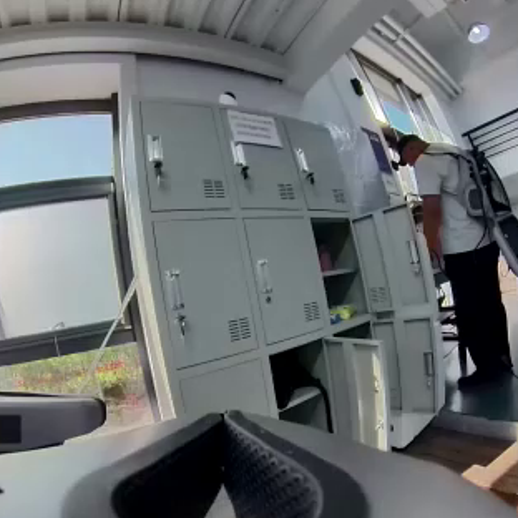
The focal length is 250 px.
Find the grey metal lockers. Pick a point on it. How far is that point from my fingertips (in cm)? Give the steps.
Where the fingertips would meet: at (211, 405), depth: about 10.7 cm
Grey metal lockers: at (223, 259), depth: about 75.5 cm
Forward = object depth - fingertip depth = 75.5 - 10.7 = 64.8 cm
Right of the fingertips: about -0.4 cm
Down from the fingertips: about -13.8 cm
Total distance = sqrt(forward^2 + right^2 + down^2) = sqrt(64.8^2 + (-0.4)^2 + (-13.8)^2) = 66.3 cm
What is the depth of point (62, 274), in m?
1.235
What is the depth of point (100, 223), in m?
1.343
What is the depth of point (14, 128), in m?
1.176
